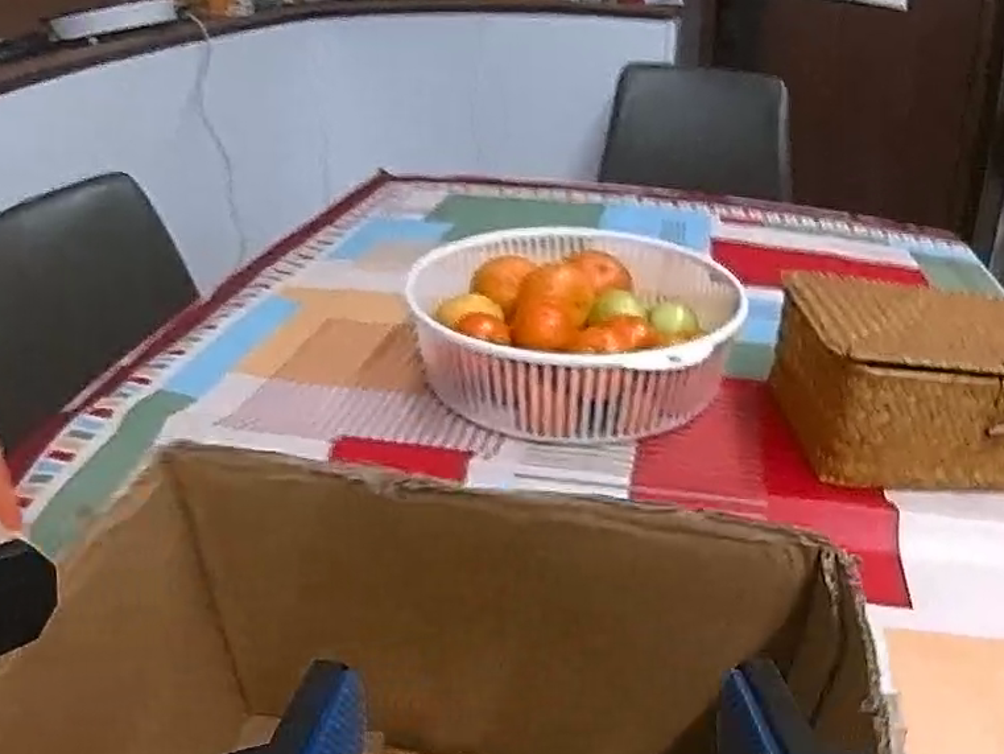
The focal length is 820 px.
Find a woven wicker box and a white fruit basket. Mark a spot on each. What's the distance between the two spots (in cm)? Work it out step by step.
Woven wicker box: pixel (899, 386), depth: about 47.9 cm
White fruit basket: pixel (546, 398), depth: about 53.0 cm
Difference in the image plane: about 22.3 cm
Depth difference = 53.0 - 47.9 = 5.1 cm
Distance = sqrt(difference in the image plane^2 + depth difference^2) = sqrt(22.3^2 + 5.1^2) = 22.9 cm
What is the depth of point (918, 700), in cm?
36.9
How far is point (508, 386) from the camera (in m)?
0.531
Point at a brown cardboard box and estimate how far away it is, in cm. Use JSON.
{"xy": [562, 642], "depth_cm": 28.1}
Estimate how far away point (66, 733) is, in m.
0.214
